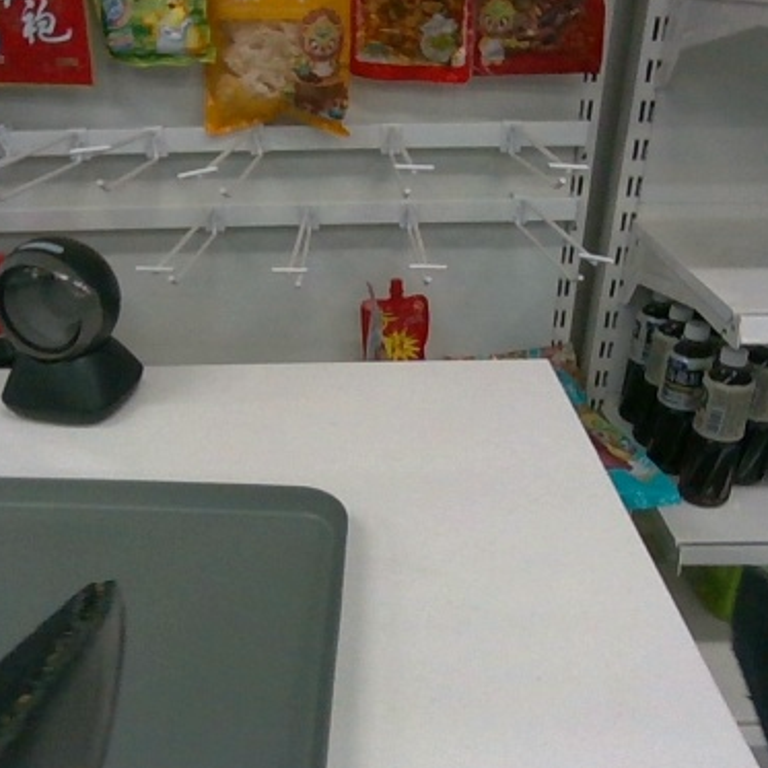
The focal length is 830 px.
silver tray (x, y) - [64, 629]
depth to the bare checkout at [501, 591] - 0.479 m.
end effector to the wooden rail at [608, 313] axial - Not in the image.
